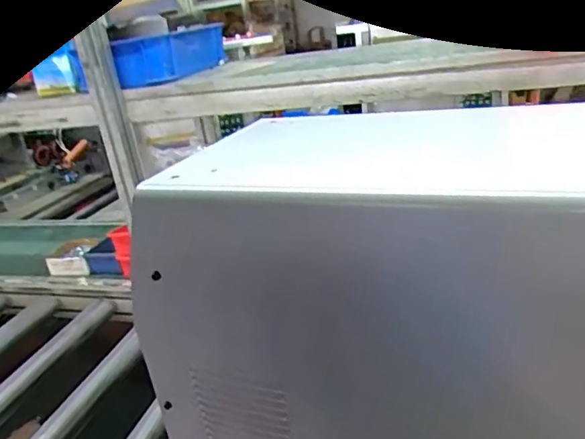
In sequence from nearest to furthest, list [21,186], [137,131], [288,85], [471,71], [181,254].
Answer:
1. [181,254]
2. [471,71]
3. [288,85]
4. [137,131]
5. [21,186]

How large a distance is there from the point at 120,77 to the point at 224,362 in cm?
66.6

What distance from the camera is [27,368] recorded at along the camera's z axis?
3.006 feet

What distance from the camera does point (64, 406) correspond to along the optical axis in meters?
0.814

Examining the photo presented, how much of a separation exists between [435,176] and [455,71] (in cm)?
38.2

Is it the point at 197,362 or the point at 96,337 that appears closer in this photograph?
the point at 197,362

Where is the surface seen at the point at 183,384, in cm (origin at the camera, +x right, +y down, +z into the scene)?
(-10.2, 15.3, 48.9)

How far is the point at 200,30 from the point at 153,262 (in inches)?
29.83

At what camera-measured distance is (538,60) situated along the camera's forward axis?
73.9 centimetres

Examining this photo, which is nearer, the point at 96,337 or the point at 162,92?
the point at 162,92

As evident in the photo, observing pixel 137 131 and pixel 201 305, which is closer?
pixel 201 305

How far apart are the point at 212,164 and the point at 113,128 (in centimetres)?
57.8

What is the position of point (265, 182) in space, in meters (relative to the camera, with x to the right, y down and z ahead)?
(-0.022, -0.030, 0.420)

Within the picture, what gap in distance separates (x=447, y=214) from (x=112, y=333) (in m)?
0.909

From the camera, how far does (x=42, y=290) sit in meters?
1.170

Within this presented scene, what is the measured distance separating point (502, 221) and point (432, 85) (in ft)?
1.429

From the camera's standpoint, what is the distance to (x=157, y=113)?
38.57 inches

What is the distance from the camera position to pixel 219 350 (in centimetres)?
47.1

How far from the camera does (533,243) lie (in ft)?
1.304

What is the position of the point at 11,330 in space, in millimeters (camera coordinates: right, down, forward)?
(-571, 225, 1065)

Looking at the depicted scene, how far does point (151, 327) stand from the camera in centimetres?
46.5

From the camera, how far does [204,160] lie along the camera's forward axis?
446 mm

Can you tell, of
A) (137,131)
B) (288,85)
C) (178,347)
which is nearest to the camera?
(178,347)
